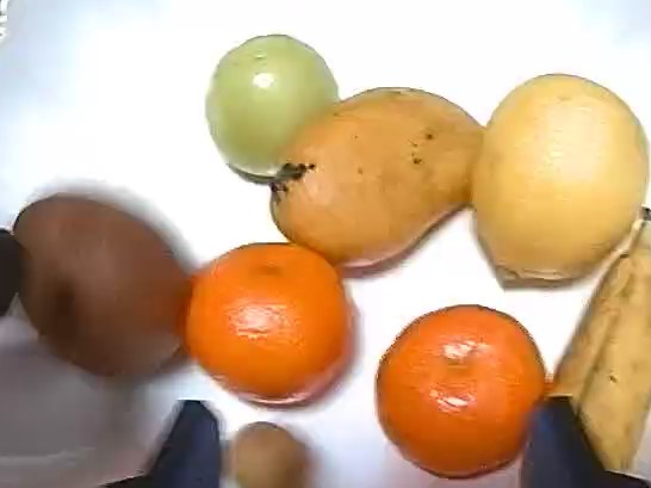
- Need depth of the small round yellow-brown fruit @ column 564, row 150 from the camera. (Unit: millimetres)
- Approximately 204 mm.
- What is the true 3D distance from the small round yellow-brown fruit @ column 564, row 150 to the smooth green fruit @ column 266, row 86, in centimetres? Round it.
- Approximately 10 cm.
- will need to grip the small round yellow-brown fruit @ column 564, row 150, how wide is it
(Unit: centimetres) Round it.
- Approximately 5 cm.
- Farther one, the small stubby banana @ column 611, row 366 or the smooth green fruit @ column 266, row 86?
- The smooth green fruit.
